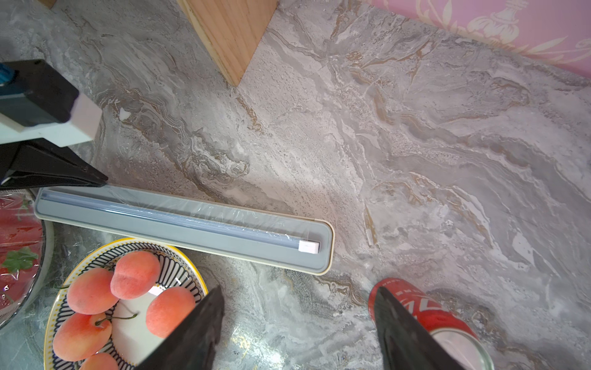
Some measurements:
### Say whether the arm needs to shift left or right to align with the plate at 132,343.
Left!

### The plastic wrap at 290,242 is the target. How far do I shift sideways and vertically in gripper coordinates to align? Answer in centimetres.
It's 1 centimetre left and 6 centimetres down in the gripper's frame.

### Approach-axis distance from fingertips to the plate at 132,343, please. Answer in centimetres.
That'd be 9 centimetres.

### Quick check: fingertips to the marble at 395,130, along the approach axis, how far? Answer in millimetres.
I'd say 234 millimetres.

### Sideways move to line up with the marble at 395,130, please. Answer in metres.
From here, 0.14 metres right.

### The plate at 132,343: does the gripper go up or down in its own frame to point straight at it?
In the gripper's frame, pointing straight at the plate at 132,343 requires the gripper to move down.

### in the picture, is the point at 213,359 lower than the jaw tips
Yes.

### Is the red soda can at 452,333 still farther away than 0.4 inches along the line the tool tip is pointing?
Yes

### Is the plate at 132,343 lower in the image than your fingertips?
Yes.

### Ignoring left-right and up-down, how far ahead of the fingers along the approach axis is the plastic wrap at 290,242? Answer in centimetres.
11 centimetres along the approach axis.

